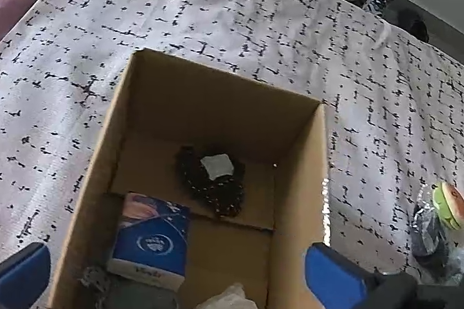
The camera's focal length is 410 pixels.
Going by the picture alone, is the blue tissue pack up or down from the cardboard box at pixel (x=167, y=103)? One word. down
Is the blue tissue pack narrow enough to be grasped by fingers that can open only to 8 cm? yes
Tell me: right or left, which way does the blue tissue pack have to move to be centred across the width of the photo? right
